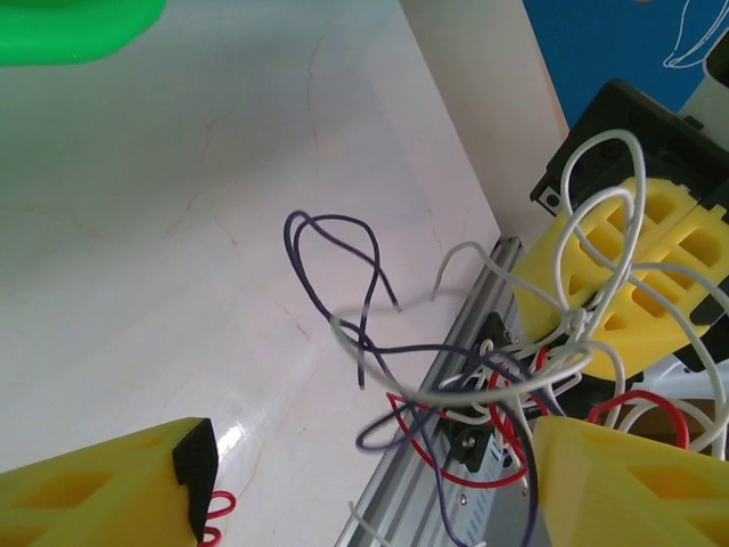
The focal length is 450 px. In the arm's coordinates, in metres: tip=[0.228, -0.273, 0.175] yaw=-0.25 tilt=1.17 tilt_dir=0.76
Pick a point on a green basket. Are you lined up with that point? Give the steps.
Green basket: pixel (41, 31)
Going straight down, the gripper lands at: (76, 463)
Offset right in the image ≈ -0.071 m
Offset up in the image ≈ 0.106 m
Image right, in the arm's axes = (cos(yaw), sin(yaw)) = (cos(-0.25), sin(-0.25)) = (0.969, -0.247)
Image up, in the arm's axes = (-sin(yaw), cos(yaw)) = (0.247, 0.969)
Move = offset right × image right + offset up × image up = -0.071 × (0.969, -0.247) + 0.106 × (0.247, 0.969) = (-0.043, 0.120) m
Goal = tip + move = (0.228, -0.273) + (-0.043, 0.120) = (0.185, -0.153) m
Distance to move = √((-0.043)² + 0.120²) = 0.127 m
Lined up (within 0.02 m)? 0.127 ≥ 0.02, so no
